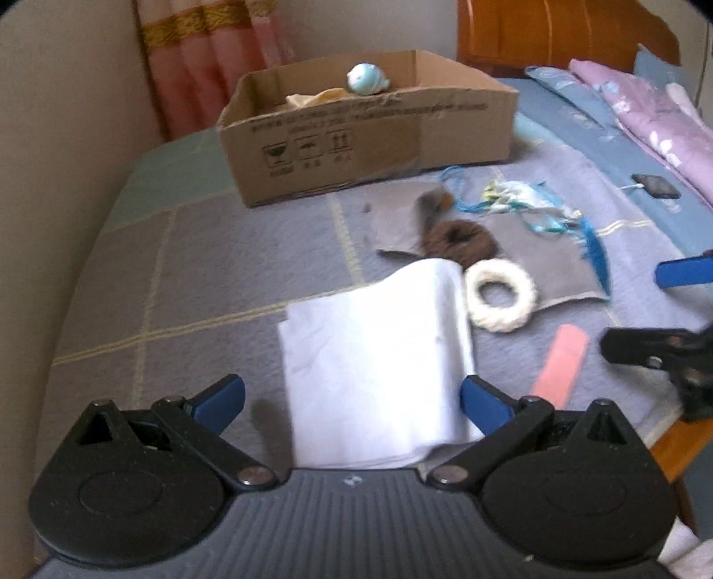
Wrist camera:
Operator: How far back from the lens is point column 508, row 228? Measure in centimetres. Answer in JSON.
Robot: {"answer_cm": 20.3}
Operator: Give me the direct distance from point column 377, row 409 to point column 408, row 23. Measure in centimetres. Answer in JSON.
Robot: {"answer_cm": 126.3}
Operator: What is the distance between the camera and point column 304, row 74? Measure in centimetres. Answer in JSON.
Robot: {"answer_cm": 38.3}
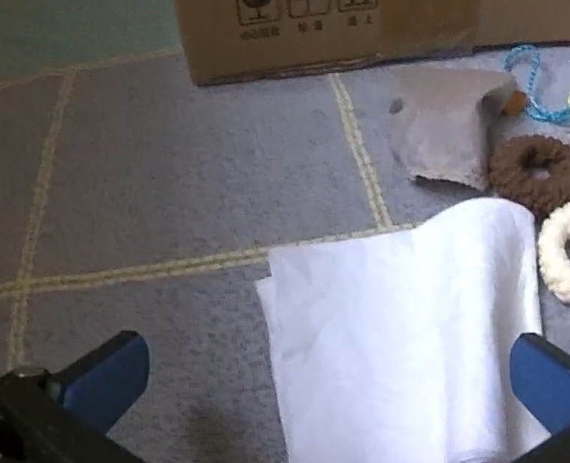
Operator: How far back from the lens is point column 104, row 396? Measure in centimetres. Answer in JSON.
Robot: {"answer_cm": 11.6}
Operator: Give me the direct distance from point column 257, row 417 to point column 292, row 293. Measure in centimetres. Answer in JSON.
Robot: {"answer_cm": 4.4}
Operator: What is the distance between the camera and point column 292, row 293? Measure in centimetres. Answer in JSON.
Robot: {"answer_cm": 19.0}
